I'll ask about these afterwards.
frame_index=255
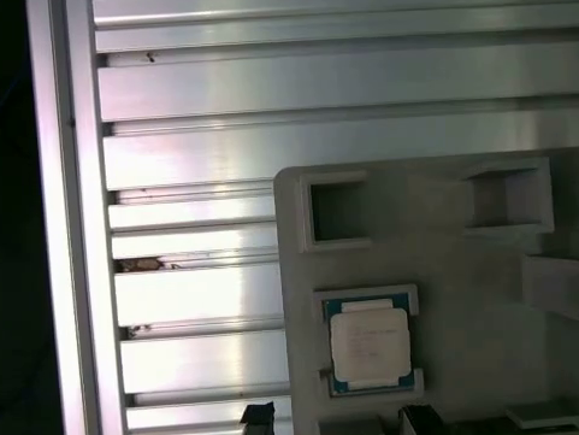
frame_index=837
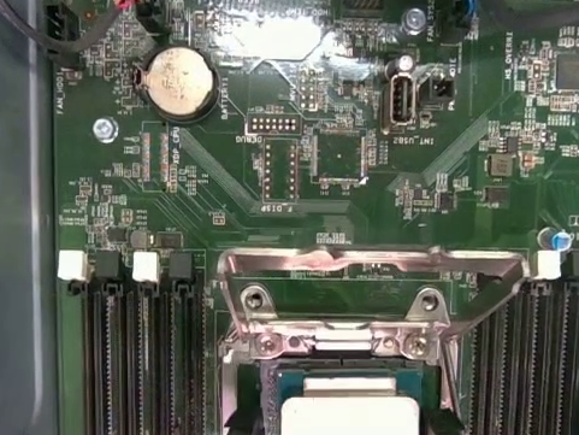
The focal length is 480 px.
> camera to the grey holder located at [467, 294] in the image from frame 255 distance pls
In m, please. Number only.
0.270
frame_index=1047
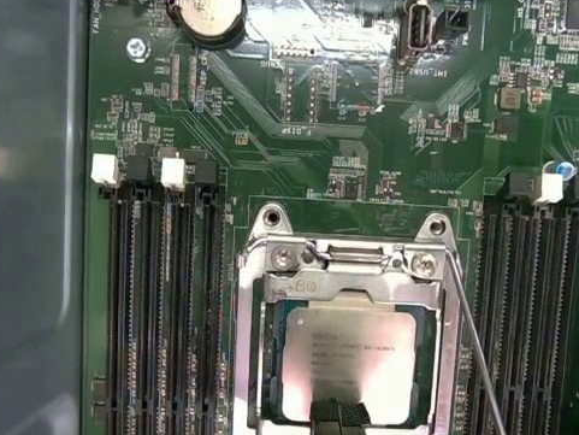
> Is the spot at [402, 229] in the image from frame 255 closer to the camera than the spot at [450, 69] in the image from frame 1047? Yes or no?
no
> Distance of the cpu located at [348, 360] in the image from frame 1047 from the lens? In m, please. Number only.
0.157
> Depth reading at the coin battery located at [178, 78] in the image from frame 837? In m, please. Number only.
0.147
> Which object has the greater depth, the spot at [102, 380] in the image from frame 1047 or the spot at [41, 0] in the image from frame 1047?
spot at [102, 380] in the image from frame 1047
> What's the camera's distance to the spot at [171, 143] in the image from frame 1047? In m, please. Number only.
0.164
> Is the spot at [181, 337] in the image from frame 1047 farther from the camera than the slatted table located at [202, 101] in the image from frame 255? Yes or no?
no
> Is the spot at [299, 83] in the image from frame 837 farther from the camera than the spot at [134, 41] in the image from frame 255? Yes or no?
no
